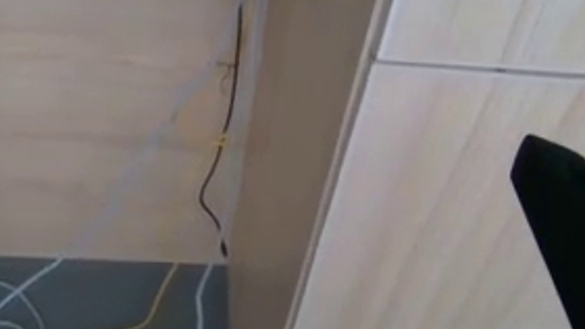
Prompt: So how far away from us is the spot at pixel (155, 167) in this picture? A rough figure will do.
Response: roughly 120 centimeters

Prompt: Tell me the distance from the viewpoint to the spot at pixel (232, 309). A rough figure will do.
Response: roughly 124 centimeters

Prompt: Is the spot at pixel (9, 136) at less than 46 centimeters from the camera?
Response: no

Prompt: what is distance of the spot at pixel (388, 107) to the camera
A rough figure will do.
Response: roughly 54 centimeters

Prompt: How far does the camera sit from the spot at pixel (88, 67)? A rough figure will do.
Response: roughly 105 centimeters

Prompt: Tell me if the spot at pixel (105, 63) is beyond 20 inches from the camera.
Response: yes

